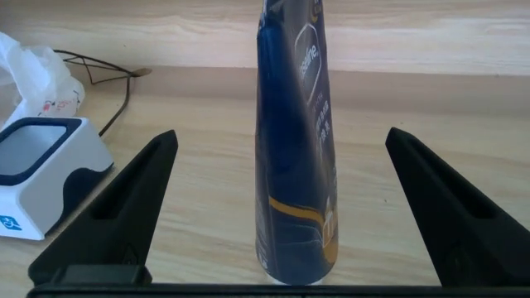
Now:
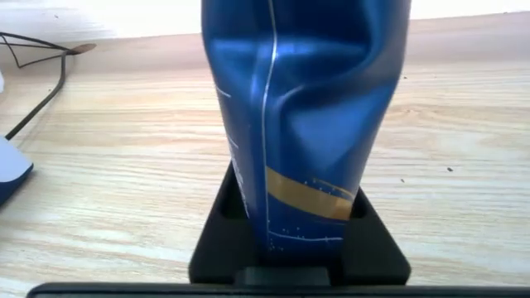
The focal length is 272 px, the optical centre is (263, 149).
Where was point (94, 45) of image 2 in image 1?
[150, 70]
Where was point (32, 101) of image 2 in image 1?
[105, 113]
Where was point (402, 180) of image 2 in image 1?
[385, 201]
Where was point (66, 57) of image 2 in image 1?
[130, 79]
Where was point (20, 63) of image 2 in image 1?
[93, 80]
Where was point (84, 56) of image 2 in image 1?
[142, 79]
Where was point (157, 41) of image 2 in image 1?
[202, 72]
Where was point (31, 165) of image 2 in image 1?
[113, 161]
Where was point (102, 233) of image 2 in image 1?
[164, 214]
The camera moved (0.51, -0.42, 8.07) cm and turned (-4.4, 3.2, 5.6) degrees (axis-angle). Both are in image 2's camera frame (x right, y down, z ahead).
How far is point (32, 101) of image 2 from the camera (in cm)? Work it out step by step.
Match in image 1: (105, 113)
Lens distortion: small
Corrected for the turn = (105, 113) rotated by (4.4, -3.2, -5.6) degrees = (78, 107)
Parallax in x = 78 - 32 = 46 px
Pixels from centre = 78 - 263 = -185 px
Depth = (focal length · move right - pixels from centre · move ahead) / parallax = (272 · 0.51 - (-185) · 8.07) / 46 = (138.72 - (-1492.95)) / 46 = 1631.67 / 46 = 35.5 cm
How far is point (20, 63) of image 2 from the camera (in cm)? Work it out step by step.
Match in image 1: (93, 80)
Lens distortion: small
Corrected for the turn = (93, 80) rotated by (4.4, -3.2, -5.6) degrees = (60, 73)
Parallax in x = 60 - 20 = 40 px
Pixels from centre = 60 - 263 = -203 px
Depth = (focal length · move right - pixels from centre · move ahead) / parallax = (272 · 0.51 - (-203) · 8.07) / 40 = (138.72 - (-1638.21)) / 40 = 1776.93 / 40 = 44.4 cm
